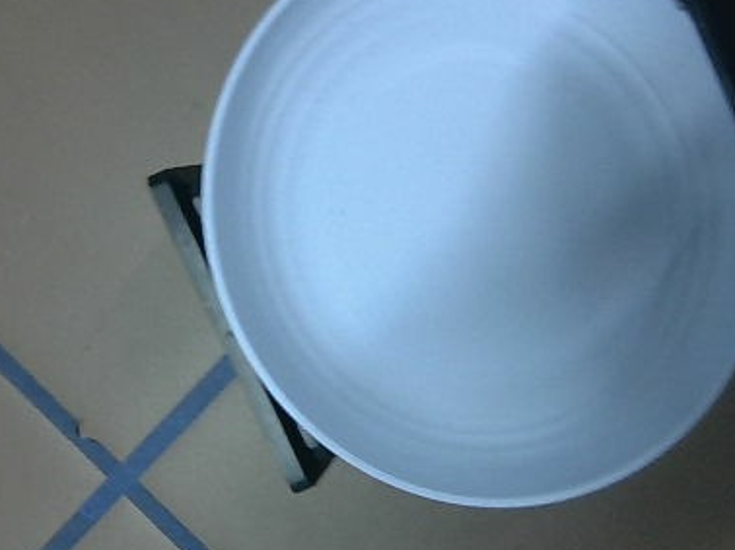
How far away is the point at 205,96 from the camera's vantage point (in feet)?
1.20

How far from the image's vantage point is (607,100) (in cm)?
31.7

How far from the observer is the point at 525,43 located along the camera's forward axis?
12.50 inches

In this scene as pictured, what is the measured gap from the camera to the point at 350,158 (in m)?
0.33

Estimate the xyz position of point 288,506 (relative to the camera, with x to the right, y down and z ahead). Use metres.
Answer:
(-0.033, 0.098, 0.386)

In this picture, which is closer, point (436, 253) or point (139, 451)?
point (436, 253)

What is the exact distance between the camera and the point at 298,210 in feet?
1.08

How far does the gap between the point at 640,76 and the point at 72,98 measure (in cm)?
22.7

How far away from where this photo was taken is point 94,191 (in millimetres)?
379

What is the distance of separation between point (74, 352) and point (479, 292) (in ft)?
0.59

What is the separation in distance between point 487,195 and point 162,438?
17.6cm

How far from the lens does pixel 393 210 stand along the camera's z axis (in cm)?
33.6

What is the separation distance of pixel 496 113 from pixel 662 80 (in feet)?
0.19

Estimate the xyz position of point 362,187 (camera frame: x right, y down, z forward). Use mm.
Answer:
(-2, -33, 335)

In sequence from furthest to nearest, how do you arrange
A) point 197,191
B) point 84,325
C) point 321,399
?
point 84,325, point 197,191, point 321,399

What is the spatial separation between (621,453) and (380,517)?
0.12 meters

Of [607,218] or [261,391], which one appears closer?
[607,218]

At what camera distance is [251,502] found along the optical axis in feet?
1.28

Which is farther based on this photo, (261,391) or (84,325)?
(84,325)

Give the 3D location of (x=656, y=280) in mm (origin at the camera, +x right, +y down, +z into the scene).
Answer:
(103, 2, 318)

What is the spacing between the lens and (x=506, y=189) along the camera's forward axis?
13.05 inches

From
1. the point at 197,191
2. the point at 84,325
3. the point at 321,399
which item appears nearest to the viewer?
the point at 321,399
